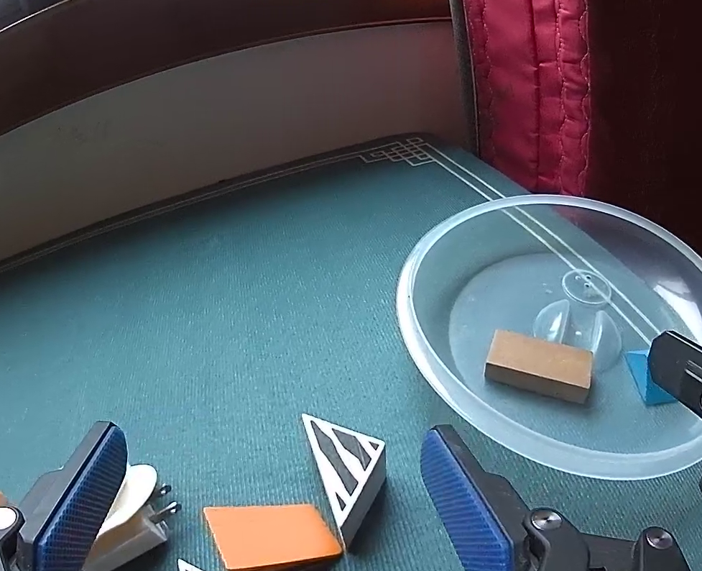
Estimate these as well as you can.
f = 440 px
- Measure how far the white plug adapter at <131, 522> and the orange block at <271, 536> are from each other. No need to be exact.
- 6 centimetres
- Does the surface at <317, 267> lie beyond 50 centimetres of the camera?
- no
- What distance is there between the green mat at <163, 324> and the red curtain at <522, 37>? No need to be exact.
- My estimate is 38 centimetres.
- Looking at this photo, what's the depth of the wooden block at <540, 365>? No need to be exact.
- The wooden block at <540, 365> sits about 22 centimetres away.
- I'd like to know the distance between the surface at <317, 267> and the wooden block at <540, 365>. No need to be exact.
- 18 centimetres or so.
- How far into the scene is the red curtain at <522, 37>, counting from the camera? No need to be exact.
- 32 centimetres or so.
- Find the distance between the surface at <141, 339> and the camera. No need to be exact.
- Maybe 29 centimetres.
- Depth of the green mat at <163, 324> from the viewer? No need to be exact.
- 30 centimetres or so.
